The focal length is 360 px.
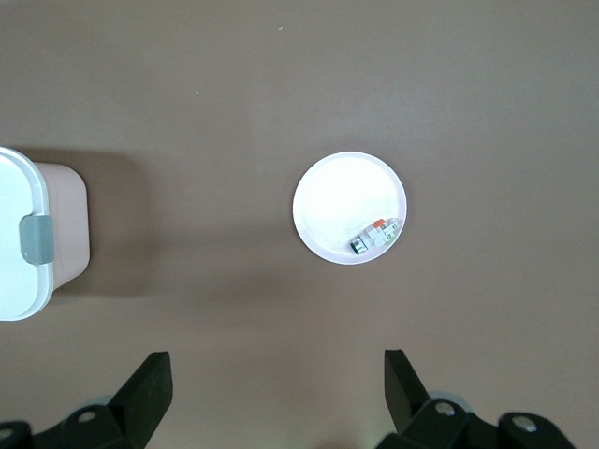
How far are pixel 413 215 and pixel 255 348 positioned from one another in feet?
1.194

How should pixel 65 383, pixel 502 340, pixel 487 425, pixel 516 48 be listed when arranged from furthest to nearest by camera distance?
pixel 65 383 > pixel 502 340 > pixel 516 48 > pixel 487 425

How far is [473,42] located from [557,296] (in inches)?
17.55

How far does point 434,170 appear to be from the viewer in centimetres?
59.2

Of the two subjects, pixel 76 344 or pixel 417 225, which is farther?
pixel 76 344

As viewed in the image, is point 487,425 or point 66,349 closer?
point 487,425

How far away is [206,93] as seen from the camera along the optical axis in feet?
1.926

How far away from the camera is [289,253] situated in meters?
0.623

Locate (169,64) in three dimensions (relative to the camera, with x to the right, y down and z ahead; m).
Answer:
(-0.213, -0.262, 0.582)

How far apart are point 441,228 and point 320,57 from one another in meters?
0.342

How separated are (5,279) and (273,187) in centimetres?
39.9

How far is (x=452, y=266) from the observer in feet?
2.021

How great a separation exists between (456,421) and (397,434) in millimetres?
24

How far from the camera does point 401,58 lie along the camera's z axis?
22.35 inches

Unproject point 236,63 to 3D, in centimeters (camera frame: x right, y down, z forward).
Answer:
(-10.5, -26.1, 57.8)

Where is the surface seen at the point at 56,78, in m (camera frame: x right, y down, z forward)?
(-0.404, -0.244, 0.591)

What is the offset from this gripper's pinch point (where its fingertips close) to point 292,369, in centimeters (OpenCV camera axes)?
(-0.6, 20.0, 49.3)

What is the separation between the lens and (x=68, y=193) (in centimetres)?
54.9

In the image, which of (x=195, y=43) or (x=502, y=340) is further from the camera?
(x=502, y=340)

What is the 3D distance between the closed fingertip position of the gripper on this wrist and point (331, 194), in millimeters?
454

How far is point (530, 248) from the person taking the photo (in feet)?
1.988

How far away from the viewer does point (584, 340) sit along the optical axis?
62.7cm

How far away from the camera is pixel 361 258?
60.3 centimetres

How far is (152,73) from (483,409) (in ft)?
2.699

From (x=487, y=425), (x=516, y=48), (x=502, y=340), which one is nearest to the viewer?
(x=487, y=425)

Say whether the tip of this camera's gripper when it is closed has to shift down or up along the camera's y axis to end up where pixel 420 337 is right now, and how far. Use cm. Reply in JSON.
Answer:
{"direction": "down", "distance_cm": 13.7}

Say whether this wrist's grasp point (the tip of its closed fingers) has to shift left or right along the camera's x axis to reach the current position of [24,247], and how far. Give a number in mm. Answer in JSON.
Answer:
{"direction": "left", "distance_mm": 355}
